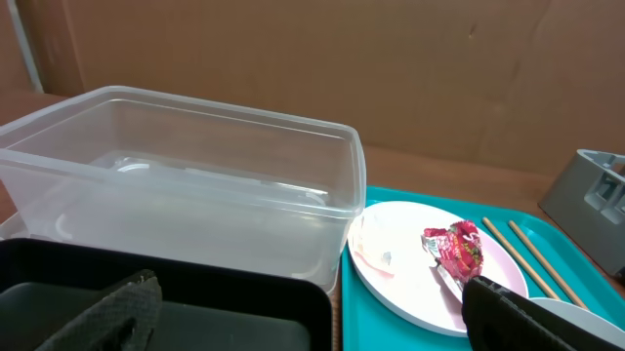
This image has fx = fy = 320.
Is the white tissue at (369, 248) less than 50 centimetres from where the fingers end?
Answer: yes
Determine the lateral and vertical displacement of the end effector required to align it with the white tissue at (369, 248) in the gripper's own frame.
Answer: 6.1 centimetres right, 15.0 centimetres down
